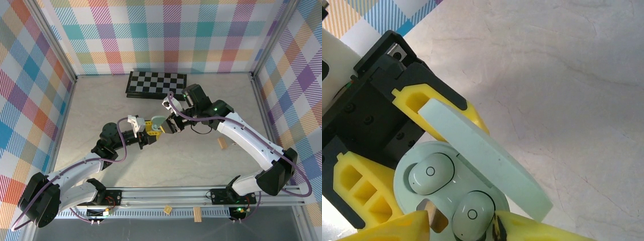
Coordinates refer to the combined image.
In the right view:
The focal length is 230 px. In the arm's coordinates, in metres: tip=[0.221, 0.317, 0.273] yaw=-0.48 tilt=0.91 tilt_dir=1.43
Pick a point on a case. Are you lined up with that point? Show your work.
Case: at (445, 197)
Spot straight below the gripper: (462, 222)
Offset right in the picture ≈ -0.006 m
Offset up in the picture ≈ 0.010 m
Picture right, in the arm's axes = (cos(yaw), sin(yaw)) = (cos(-0.48), sin(-0.48)) = (0.887, -0.462)
Picture up, in the arm's axes = (-sin(yaw), cos(yaw)) = (0.462, 0.887)
Move = offset right × picture right + offset up × picture up = -0.006 × (0.887, -0.462) + 0.010 × (0.462, 0.887) = (-0.001, 0.012) m
Goal = tip + move = (0.221, 0.317) + (-0.001, 0.012) = (0.220, 0.329) m
Distance to move = √((-0.001)² + 0.012²) = 0.012 m
Lined up (within 0.02 m)? 0.012 < 0.02, so yes
